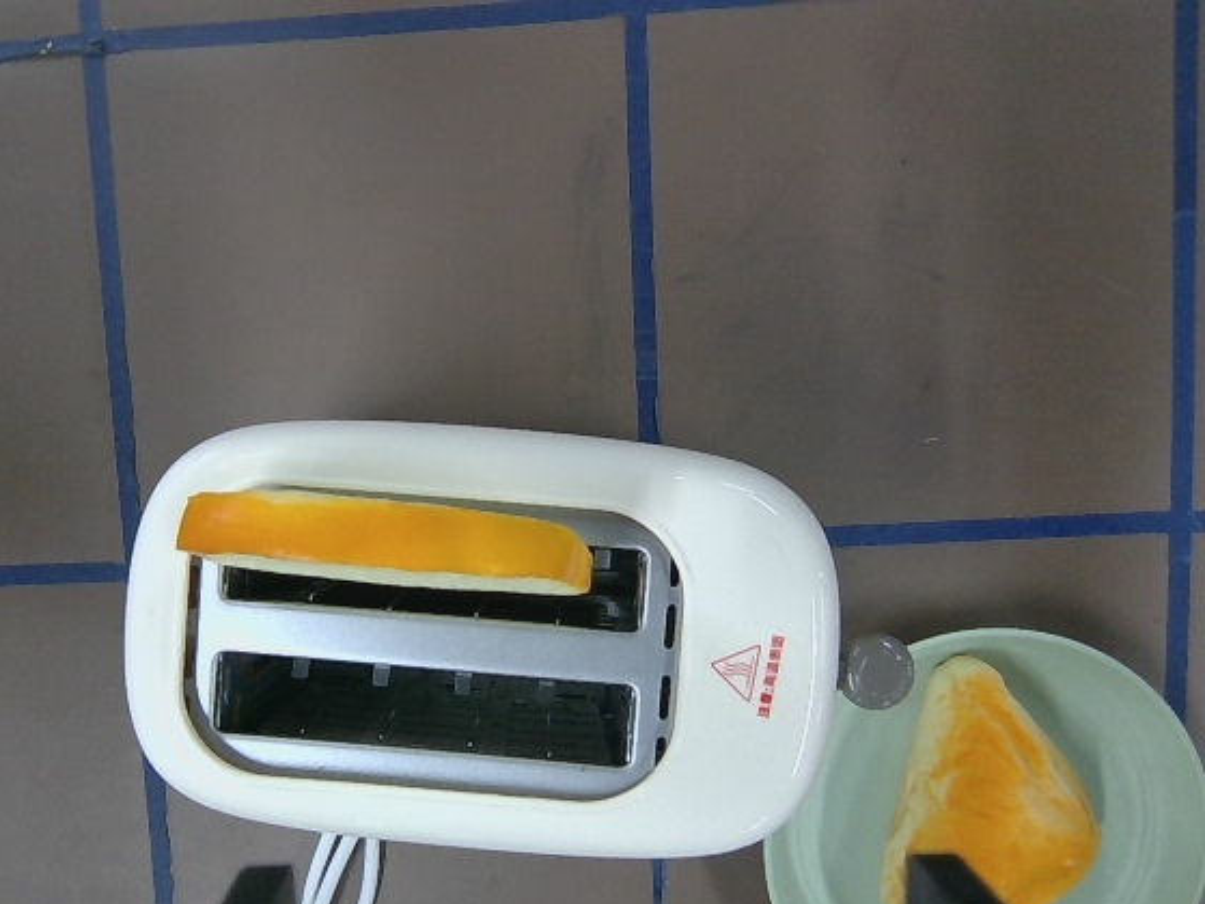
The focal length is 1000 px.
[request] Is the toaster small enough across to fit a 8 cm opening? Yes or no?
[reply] no
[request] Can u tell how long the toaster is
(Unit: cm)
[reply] 21.9 cm
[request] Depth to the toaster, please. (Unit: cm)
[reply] 31.0 cm
